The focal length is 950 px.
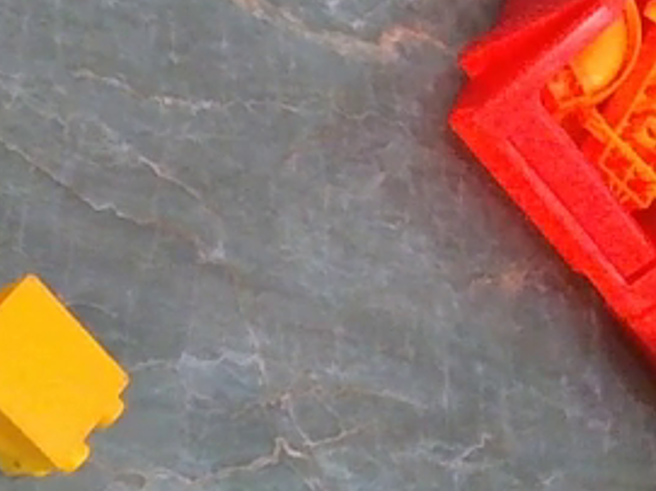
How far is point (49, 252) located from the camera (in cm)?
27.0

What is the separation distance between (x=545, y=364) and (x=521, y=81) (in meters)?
0.125

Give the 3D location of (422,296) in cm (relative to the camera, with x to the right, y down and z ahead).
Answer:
(3.6, 2.0, 38.0)

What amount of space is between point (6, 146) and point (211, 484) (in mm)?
120

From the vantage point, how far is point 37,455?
223mm

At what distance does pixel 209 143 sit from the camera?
323mm

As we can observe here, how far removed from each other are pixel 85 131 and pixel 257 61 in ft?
0.273

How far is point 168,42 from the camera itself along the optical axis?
12.71 inches

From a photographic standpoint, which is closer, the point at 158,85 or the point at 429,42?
the point at 158,85

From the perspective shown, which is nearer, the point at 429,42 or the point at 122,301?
the point at 122,301

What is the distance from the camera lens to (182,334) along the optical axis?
0.296 meters

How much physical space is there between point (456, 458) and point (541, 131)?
0.129m

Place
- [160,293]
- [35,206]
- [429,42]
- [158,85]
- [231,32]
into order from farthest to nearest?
1. [429,42]
2. [231,32]
3. [158,85]
4. [160,293]
5. [35,206]

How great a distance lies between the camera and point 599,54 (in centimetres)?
44.5

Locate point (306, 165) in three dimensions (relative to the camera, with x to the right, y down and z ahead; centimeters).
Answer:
(-0.9, -2.9, 35.4)

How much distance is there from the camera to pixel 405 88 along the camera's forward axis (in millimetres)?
406

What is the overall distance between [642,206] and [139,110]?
0.232 meters

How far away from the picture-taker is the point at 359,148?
14.78 inches

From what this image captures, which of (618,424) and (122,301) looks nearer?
(122,301)

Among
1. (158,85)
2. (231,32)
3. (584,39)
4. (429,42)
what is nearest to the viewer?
(158,85)

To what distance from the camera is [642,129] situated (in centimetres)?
43.8

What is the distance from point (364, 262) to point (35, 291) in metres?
0.157

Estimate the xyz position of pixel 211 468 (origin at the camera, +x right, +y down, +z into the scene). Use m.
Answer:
(-0.036, 0.069, 0.290)
